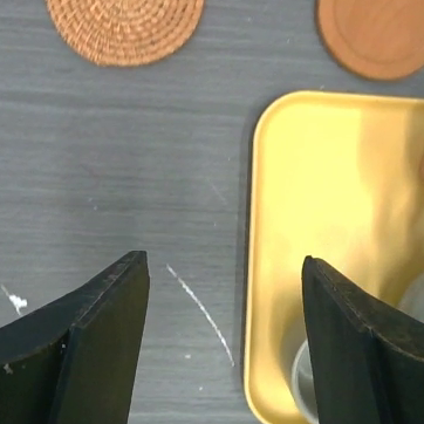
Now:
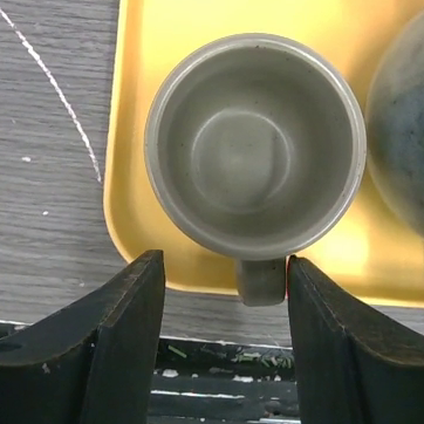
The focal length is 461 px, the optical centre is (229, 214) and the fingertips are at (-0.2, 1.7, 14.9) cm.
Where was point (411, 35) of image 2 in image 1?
out of view
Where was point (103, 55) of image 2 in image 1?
[232, 289]
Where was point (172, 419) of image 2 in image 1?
out of view
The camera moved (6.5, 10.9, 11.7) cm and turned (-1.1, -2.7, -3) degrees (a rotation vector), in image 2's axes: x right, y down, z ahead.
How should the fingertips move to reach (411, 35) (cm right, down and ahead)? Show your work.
Match in image 1: out of view, so can't triangulate
Depth by eye: about 13.9 cm
Right of the camera = (x - centre x) * depth / focal length = (411 - 229) * 13.9 / 461 = 5.5 cm
Down from the camera = (y - centre y) * depth / focal length = (35 - 214) * 13.9 / 461 = -5.4 cm
Offset = (right, down, depth) - fingertips = (5.5, -5.4, 13.9) - (-0.2, 1.7, 14.9) = (5.7, -7.1, -1.0) cm
Between the fingers? no
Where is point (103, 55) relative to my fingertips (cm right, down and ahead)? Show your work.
Match in image 1: (232, 289)
Lens distortion: small
Corrected for the turn = (232, 289) rotated by (1.1, 2.7, 3) degrees = (250, 281)
Shift in y = 281 - 55 = 226 px
Pixels from centre = 281 - 214 = 67 px
Depth = (focal length * move down - pixels from centre * move ahead) / shift = (461 * 10.9 - 67 * 11.7) / 226 = (5024.9 - 783.9) / 226 = 4241 / 226 = 18.8 cm
Right of the camera = (x - centre x) * depth / focal length = (103 - 229) * 18.8 / 461 = -5.1 cm
Down from the camera = (y - centre y) * depth / focal length = (55 - 214) * 18.8 / 461 = -6.5 cm
Offset = (right, down, depth) - fingertips = (-5.1, -6.5, 18.8) - (-0.2, 1.7, 14.9) = (-4.9, -8.2, 3.9) cm
Between the fingers? no
